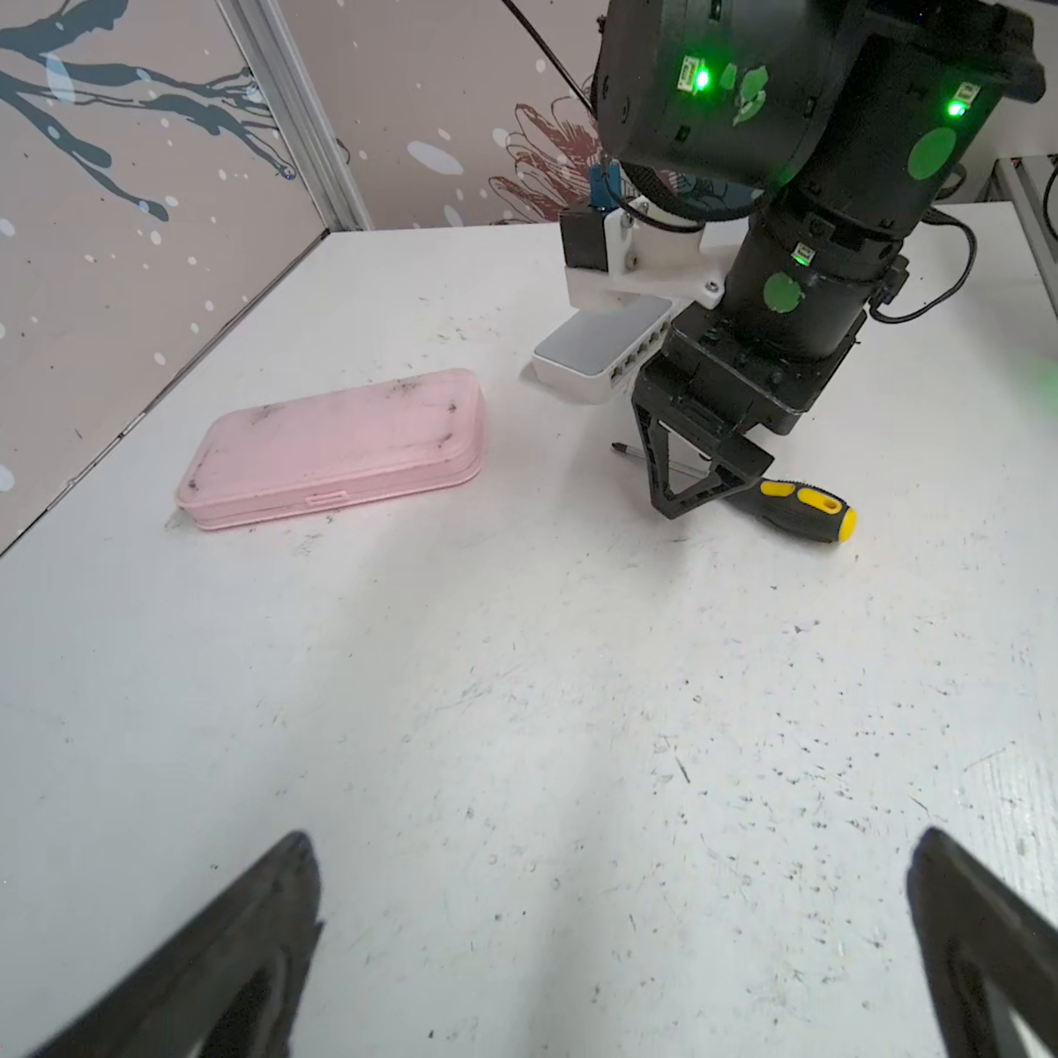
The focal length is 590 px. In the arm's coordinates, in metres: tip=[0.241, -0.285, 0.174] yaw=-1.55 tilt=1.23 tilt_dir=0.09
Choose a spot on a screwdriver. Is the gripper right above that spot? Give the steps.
Screwdriver: pixel (797, 509)
Where the gripper would land: (686, 1001)
Offset right in the image: about 0.079 m
Offset up in the image: about 0.192 m
Image right, in the arm's axes = (cos(yaw), sin(yaw)) = (cos(-1.55), sin(-1.55)) = (0.021, -1.000)
Image up, in the arm's axes = (-sin(yaw), cos(yaw)) = (1.000, 0.021)
Move = offset right * image right + offset up * image up = 0.079 * (0.021, -1.000) + 0.192 * (1.000, 0.021) = (0.194, -0.075) m
Goal = tip + move = (0.241, -0.285) + (0.194, -0.075) = (0.435, -0.360) m
Distance to move = sqrt(0.194^2 + (-0.075)^2) = 0.208 m
Lined up (within 0.02 m)? 0.208 >= 0.02, so no
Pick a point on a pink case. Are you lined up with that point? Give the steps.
Pink case: pixel (391, 438)
Where the gripper would land: (686, 1001)
Offset right in the image: about -0.162 m
Offset up in the image: about 0.274 m
Image right, in the arm's axes = (cos(yaw), sin(yaw)) = (cos(-1.55), sin(-1.55)) = (0.021, -1.000)
Image up, in the arm's axes = (-sin(yaw), cos(yaw)) = (1.000, 0.021)
Move = offset right * image right + offset up * image up = -0.162 * (0.021, -1.000) + 0.274 * (1.000, 0.021) = (0.271, 0.168) m
Goal = tip + move = (0.241, -0.285) + (0.271, 0.168) = (0.512, -0.117) m
Distance to move = sqrt(0.271^2 + 0.168^2) = 0.319 m
Lined up (within 0.02 m)? 0.319 >= 0.02, so no
